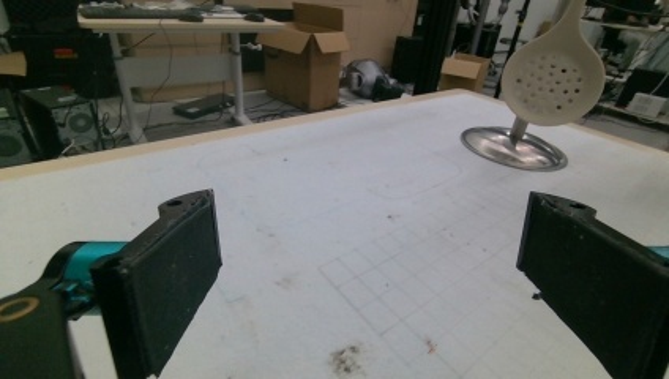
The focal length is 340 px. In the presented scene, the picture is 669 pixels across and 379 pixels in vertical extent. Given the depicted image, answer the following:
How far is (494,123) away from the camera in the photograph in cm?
59.6

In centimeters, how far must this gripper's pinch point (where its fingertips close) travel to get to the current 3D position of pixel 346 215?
21.8

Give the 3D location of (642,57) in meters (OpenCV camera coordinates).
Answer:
(2.756, -1.177, 3.043)

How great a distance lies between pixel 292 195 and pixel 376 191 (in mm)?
90

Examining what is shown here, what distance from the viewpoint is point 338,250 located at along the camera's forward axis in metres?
0.287

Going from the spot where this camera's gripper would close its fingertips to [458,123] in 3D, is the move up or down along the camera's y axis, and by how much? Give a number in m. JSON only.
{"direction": "up", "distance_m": 0.118}

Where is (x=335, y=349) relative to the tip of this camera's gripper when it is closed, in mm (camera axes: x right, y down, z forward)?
(-9, 91, 96)

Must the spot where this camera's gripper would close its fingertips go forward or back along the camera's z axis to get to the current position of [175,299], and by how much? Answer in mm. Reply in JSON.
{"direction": "back", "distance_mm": 47}

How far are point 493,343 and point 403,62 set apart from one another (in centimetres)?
328.0

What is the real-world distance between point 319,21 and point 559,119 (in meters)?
2.279

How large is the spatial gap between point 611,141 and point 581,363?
0.515 metres

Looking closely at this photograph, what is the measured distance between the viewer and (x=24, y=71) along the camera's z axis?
1.842 metres

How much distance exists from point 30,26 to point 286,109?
1536mm

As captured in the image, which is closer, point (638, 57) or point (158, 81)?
point (158, 81)

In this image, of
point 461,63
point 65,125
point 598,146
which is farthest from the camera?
point 461,63

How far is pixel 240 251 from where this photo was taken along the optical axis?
0.276 meters

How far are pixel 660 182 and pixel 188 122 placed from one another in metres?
2.150

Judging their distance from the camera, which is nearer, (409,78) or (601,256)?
(601,256)

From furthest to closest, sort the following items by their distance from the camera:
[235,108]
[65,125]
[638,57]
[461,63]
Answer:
1. [638,57]
2. [461,63]
3. [235,108]
4. [65,125]

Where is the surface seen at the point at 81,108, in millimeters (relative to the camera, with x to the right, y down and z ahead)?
(-1021, -327, 1368)

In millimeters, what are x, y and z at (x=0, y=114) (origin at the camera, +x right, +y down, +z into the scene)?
(-1179, -264, 1204)

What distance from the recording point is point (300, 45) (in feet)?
7.205

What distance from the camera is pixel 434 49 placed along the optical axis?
1.474 metres

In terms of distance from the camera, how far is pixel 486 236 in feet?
1.046

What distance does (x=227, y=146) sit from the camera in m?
0.438

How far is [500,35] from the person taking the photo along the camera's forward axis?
3.502 meters

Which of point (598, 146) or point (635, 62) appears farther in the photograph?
point (635, 62)
